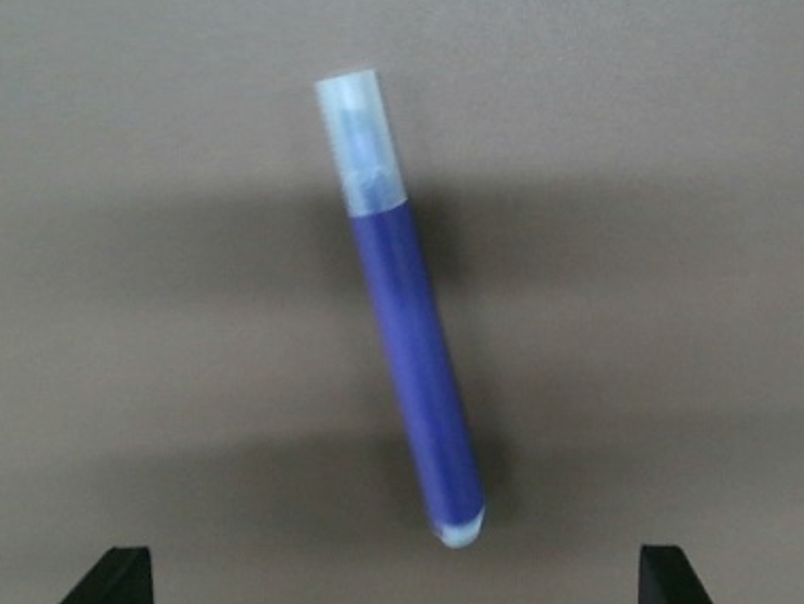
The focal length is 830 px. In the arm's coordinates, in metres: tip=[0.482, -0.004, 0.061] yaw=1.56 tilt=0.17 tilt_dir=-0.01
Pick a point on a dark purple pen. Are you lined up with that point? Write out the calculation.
Dark purple pen: at (411, 351)
Spot straight below the gripper: (410, 423)
Offset right in the image ≈ 0.001 m
Offset up in the image ≈ 0.020 m
Image right, in the arm's axes = (cos(yaw), sin(yaw)) = (cos(1.56), sin(1.56)) = (0.011, 1.000)
Image up, in the arm's axes = (-sin(yaw), cos(yaw)) = (-1.000, 0.011)
Move = offset right · image right + offset up · image up = 0.001 · (0.011, 1.000) + 0.020 · (-1.000, 0.011) = (-0.020, 0.001) m
New position = tip + move = (0.482, -0.004) + (-0.020, 0.001) = (0.462, -0.003) m
Distance to move = √((-0.020)² + 0.001²) = 0.02002 m
Lined up (within 0.02 m)? 0.02002 ≥ 0.02, so no
